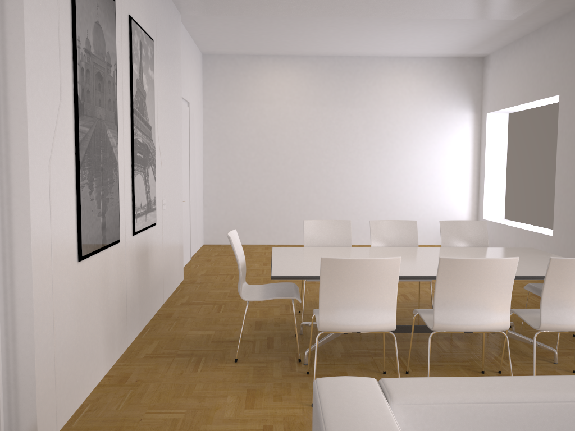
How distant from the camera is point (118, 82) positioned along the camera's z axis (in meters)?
3.72

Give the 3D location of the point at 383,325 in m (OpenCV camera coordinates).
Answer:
(0.58, 0.73, 3.01)

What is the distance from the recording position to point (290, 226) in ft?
30.7

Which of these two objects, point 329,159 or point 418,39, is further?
point 329,159

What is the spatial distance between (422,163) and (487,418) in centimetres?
840

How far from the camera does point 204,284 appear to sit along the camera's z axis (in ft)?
20.2

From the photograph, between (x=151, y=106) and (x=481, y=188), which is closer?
(x=151, y=106)

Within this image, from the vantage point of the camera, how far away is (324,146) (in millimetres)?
9263

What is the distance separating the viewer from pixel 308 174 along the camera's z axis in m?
9.29

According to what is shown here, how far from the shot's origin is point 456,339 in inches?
167

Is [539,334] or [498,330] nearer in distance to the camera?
[498,330]

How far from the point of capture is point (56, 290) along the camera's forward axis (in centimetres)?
269

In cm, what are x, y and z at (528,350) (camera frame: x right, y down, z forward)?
(192, 116, 398)

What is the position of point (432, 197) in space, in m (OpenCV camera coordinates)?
(2.74, -0.15, 9.38)

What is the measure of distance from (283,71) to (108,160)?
619 centimetres

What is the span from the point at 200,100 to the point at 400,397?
26.6 feet

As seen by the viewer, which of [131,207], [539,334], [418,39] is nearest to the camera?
[131,207]

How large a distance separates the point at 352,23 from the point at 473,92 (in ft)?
11.0

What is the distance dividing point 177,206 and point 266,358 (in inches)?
108

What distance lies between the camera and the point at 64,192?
278 centimetres

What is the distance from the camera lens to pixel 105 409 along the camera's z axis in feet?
9.75

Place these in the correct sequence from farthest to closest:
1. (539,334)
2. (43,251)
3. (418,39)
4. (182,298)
(418,39), (182,298), (539,334), (43,251)

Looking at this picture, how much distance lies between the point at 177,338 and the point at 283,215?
5.28 meters
